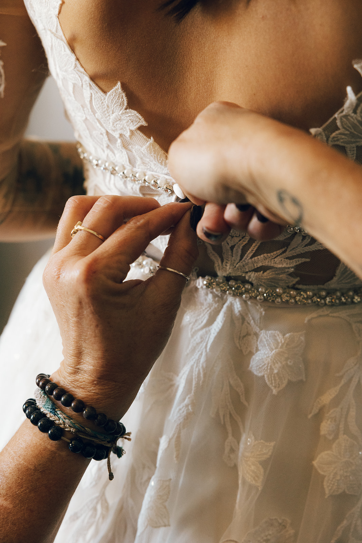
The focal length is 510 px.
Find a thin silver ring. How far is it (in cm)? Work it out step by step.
Position in the image: (174, 271)
Edge pixels: (157, 266), (189, 277)
Size in the image = sqrt((189 - 157)**2 + (277 - 266)**2) = 34 px
Real size ~ 2.0 cm
Depth = focal length * real size / size in the image = 510 * 2.0 / 34 = 30.0 cm
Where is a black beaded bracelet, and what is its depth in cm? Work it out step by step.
Position in the image: (73, 442)
Edge pixels: (22, 410), (119, 456)
Size in the image = sqrt((119 - 22)**2 + (456 - 410)**2) = 107 px
Real size ~ 6.4 cm
Depth = focal length * real size / size in the image = 510 * 6.4 / 107 = 30.5 cm
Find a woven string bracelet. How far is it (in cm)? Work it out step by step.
Position in the image: (78, 428)
Edge pixels: (34, 394), (121, 456)
Size in the image = sqrt((121 - 34)**2 + (456 - 394)**2) = 107 px
Real size ~ 6.3 cm
Depth = focal length * real size / size in the image = 510 * 6.3 / 107 = 30.0 cm
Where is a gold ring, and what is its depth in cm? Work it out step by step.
Position in the image: (86, 229)
Edge pixels: (74, 227), (105, 238)
Size in the image = sqrt((105 - 74)**2 + (238 - 227)**2) = 33 px
Real size ~ 2.0 cm
Depth = focal length * real size / size in the image = 510 * 2.0 / 33 = 30.9 cm
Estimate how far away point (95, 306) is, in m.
0.28
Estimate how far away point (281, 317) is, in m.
0.34
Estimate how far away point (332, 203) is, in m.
0.21
